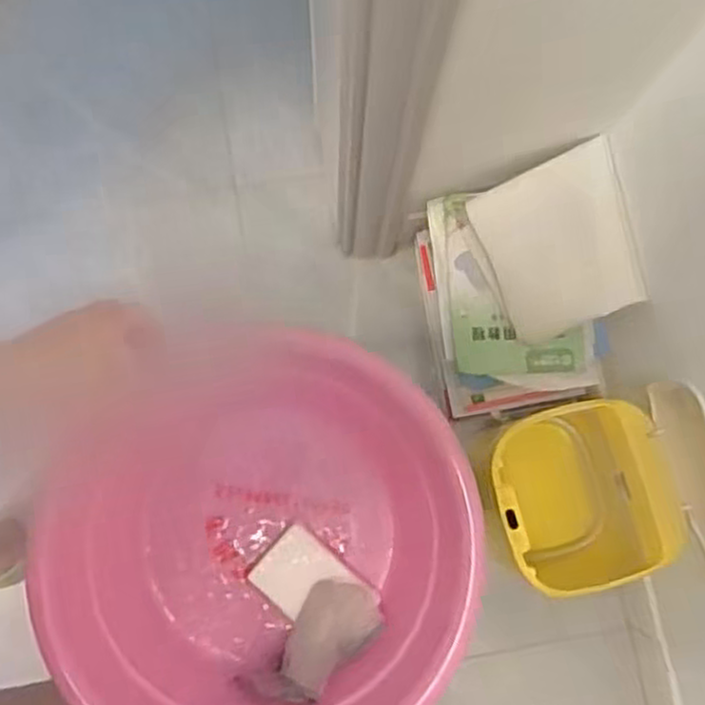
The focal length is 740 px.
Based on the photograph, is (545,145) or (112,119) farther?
(112,119)

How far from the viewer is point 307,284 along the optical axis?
1.22 metres

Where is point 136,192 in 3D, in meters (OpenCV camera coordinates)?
(-0.370, -0.274, 1.269)

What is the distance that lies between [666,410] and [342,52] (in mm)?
651

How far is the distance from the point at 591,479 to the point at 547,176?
39.6 centimetres

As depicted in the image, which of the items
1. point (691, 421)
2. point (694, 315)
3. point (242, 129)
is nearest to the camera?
point (691, 421)

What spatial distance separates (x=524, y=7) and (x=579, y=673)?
38.16 inches

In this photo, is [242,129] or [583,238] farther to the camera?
[242,129]

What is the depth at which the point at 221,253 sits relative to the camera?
1.26m

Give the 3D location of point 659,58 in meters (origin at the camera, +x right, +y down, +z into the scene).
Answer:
(0.348, -0.333, 0.830)

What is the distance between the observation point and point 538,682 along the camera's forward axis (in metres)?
1.18

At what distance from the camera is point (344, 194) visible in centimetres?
120.0

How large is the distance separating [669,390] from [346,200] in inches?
22.46

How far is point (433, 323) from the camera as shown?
3.968 feet

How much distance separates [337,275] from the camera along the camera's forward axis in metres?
1.27

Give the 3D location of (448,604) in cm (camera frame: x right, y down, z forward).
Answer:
(7.7, 20.2, 60.4)

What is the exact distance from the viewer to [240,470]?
28.19 inches

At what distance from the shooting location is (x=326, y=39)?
1.02 m

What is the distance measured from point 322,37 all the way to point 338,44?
0.079ft

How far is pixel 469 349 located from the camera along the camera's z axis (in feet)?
3.44

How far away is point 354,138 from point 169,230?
1.186ft

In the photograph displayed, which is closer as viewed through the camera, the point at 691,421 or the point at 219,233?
the point at 691,421

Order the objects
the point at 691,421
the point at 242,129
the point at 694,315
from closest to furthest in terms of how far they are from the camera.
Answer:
the point at 691,421 < the point at 694,315 < the point at 242,129
